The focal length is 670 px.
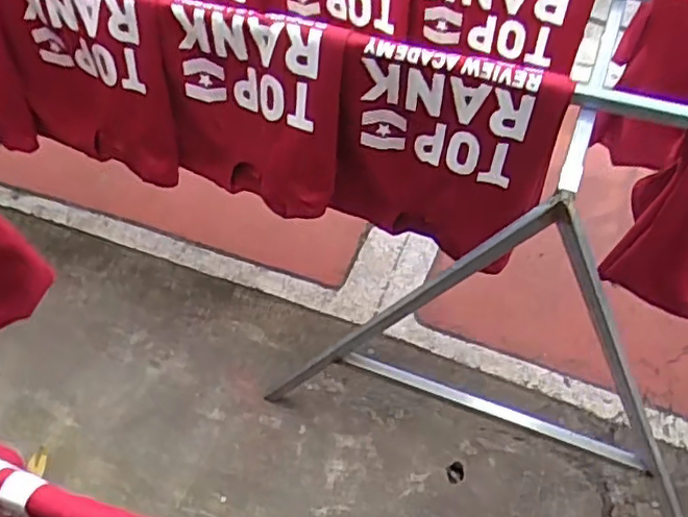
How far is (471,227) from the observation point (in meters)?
1.02

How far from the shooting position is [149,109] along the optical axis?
1012 mm

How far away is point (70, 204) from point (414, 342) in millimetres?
815

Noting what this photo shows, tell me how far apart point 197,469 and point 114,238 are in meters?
0.57

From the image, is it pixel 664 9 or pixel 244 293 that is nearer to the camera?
pixel 664 9

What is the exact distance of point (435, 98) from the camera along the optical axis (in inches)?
35.63

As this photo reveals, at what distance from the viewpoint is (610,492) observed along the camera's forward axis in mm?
1182

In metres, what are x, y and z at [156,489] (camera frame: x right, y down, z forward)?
(-0.334, 0.412, 1.190)

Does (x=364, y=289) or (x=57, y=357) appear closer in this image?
(x=57, y=357)

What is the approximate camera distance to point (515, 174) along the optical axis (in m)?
0.95

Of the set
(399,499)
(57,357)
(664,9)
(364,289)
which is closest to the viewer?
(664,9)

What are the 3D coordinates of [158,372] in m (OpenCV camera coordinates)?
(-0.363, 0.224, 1.311)

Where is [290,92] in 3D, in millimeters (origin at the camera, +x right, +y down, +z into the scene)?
(-73, -226, 909)

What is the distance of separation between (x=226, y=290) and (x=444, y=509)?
610mm

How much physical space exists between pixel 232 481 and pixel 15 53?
795 mm

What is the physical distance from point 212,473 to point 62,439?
0.29 metres

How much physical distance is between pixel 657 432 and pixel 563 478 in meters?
0.23

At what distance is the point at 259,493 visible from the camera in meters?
1.19

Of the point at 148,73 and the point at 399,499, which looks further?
the point at 399,499

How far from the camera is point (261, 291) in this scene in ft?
4.57

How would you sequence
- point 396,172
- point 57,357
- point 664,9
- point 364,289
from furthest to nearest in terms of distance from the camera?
point 364,289 > point 57,357 > point 664,9 > point 396,172

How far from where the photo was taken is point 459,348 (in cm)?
137.5

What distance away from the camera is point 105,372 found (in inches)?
51.56
